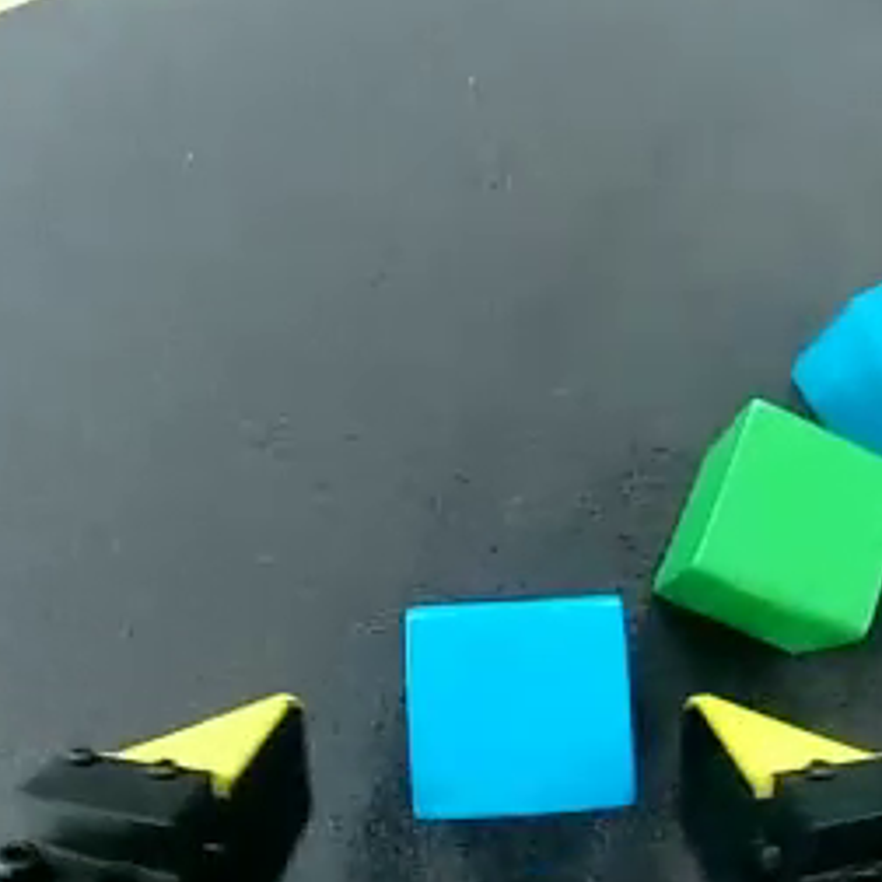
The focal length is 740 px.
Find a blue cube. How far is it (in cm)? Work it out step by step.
Pixel: (516, 687)
Edges: (411, 713), (627, 702)
Apparent size = sqrt((627 - 411)^2 + (713 - 702)^2) = 216 px
True size: about 2.9 cm
Distance from the camera = focal length * true size / apparent size = 740 * 2.9 / 216 = 9.9 cm
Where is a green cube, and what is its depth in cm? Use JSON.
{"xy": [782, 547], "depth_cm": 10.4}
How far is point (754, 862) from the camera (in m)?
0.073
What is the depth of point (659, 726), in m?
0.123
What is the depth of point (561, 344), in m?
0.148
